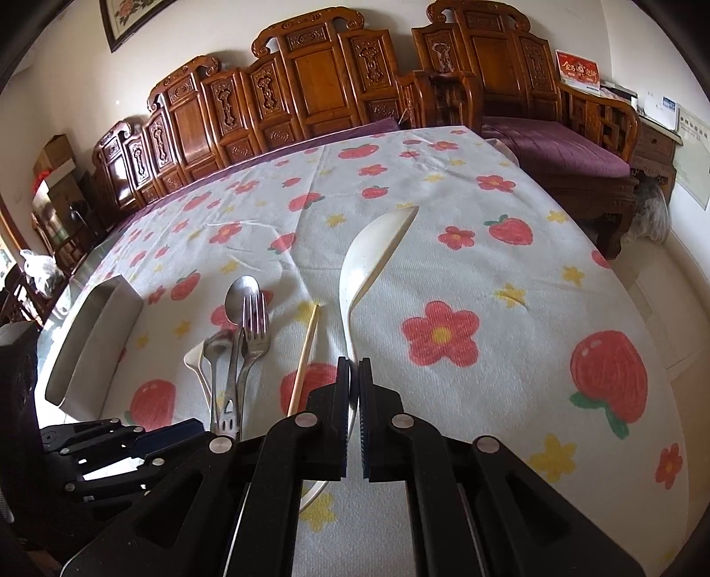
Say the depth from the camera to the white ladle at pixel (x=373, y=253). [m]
0.125 meters or so.

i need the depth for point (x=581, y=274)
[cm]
Roughly 18.1 centimeters from the viewpoint.

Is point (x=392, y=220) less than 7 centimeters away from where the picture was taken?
No

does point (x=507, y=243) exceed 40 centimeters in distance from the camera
No

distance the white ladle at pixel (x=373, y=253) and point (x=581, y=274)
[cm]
My estimate is 20.3 centimeters.

